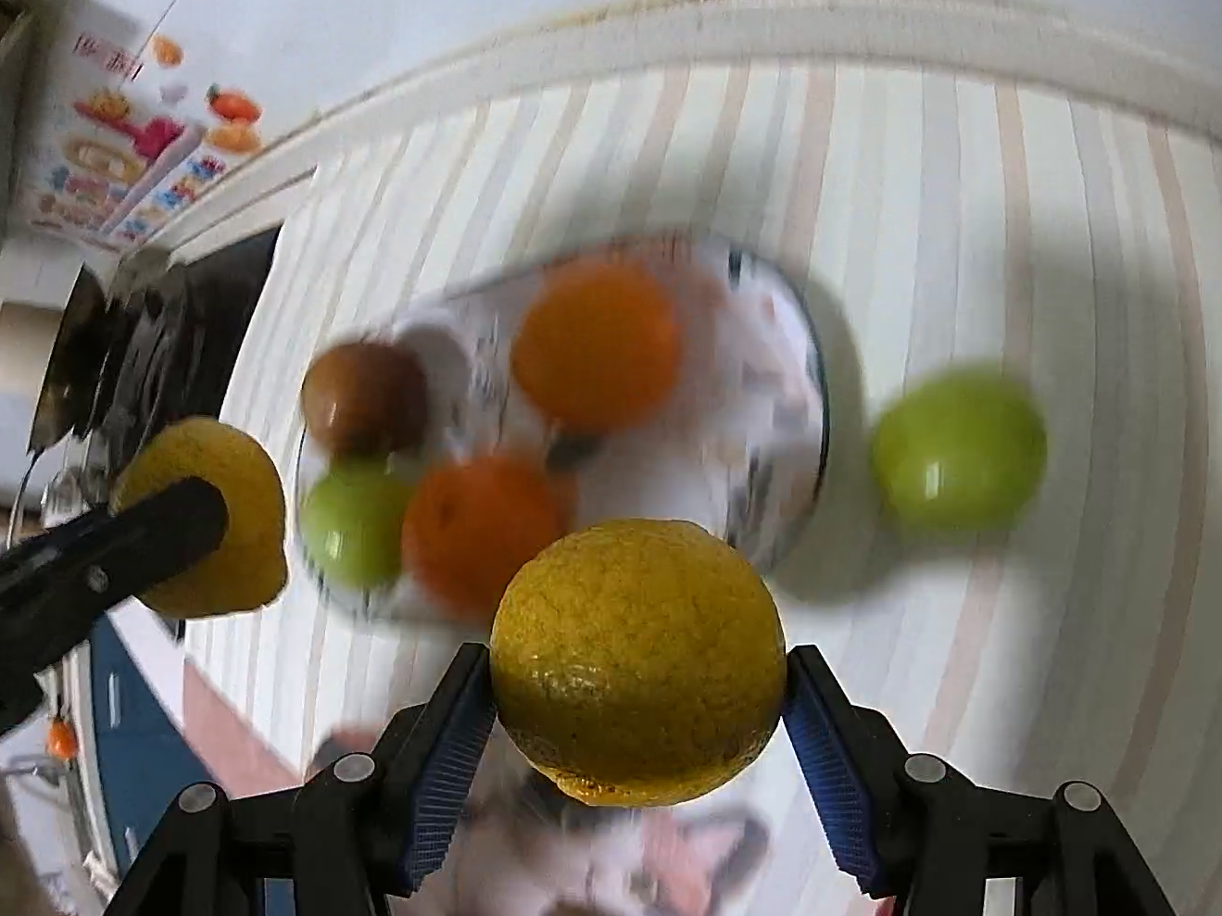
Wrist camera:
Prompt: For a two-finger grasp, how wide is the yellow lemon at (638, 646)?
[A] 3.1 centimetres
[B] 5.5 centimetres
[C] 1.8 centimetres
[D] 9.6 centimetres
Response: [B]

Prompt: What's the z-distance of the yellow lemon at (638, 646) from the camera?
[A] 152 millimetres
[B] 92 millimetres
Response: [B]

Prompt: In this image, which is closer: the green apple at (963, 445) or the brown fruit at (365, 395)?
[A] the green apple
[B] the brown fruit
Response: [A]

